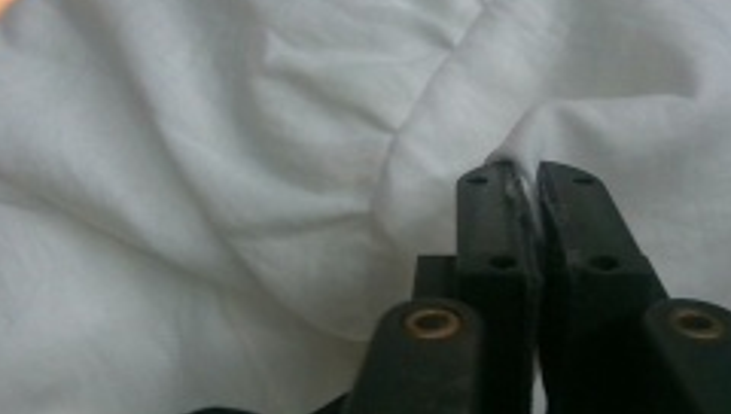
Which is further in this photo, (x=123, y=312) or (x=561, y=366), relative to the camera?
(x=123, y=312)

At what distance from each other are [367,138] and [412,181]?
0.075 feet

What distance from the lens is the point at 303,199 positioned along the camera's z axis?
6.49 inches

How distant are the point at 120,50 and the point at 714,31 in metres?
0.157

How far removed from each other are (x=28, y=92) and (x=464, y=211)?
5.80 inches

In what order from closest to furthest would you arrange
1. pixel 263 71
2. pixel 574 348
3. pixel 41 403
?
pixel 574 348, pixel 41 403, pixel 263 71

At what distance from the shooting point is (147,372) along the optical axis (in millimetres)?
167

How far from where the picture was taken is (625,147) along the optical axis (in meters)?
0.131

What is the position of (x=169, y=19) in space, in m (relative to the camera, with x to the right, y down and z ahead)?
(-0.055, -0.053, 0.197)

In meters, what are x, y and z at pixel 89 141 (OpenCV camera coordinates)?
(-0.071, -0.017, 0.185)

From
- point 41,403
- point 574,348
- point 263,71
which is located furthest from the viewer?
point 263,71

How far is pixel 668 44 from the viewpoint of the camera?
144 mm

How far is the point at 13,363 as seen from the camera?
0.513 feet

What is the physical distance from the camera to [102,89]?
0.194 meters

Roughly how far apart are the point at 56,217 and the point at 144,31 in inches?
2.20

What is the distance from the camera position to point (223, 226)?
16.8 centimetres

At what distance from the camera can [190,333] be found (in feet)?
0.570

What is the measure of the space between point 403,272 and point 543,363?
65 millimetres

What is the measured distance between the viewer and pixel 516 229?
90 mm

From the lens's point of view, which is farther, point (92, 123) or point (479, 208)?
point (92, 123)

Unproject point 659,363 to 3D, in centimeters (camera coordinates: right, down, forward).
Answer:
(3.0, 1.6, 6.5)

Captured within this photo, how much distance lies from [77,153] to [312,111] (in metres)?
0.062

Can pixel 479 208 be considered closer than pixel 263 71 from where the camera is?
Yes
